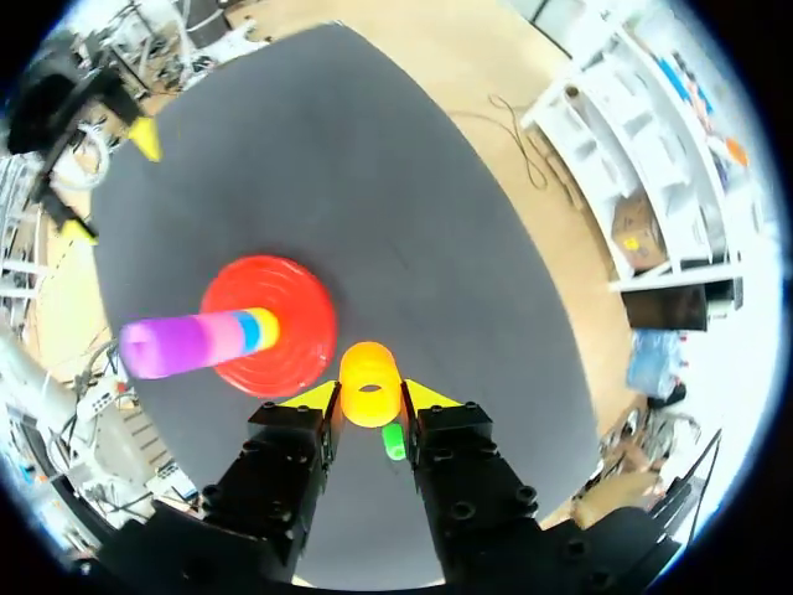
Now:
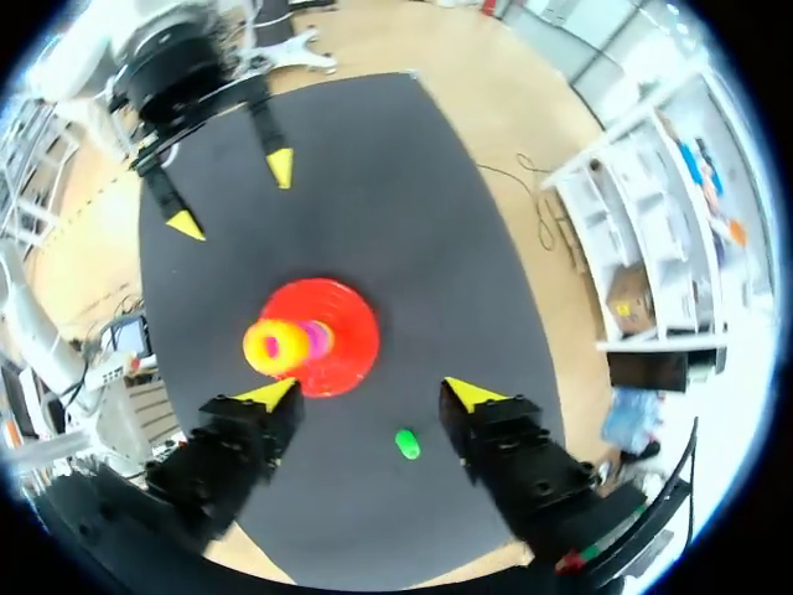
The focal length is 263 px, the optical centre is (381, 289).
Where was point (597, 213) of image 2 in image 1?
[586, 144]
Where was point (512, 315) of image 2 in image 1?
[504, 259]
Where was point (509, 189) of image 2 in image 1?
[487, 131]
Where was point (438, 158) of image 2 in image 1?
[379, 95]
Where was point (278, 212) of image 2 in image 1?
[209, 197]
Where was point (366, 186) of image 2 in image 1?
[298, 144]
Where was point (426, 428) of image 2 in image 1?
hidden
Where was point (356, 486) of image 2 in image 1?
[351, 488]
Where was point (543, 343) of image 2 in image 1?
[550, 289]
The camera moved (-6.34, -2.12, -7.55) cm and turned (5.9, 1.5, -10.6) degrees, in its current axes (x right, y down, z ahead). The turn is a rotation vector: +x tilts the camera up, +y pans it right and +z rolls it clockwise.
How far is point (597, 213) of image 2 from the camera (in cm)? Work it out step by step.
Match in image 1: (586, 144)
Lens distortion: too large to triangulate
Depth by eye ≈ 103.5 cm
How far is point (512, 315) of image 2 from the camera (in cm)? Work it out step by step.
Match in image 1: (504, 259)
Lens distortion: too large to triangulate
Depth by eye ≈ 41.4 cm
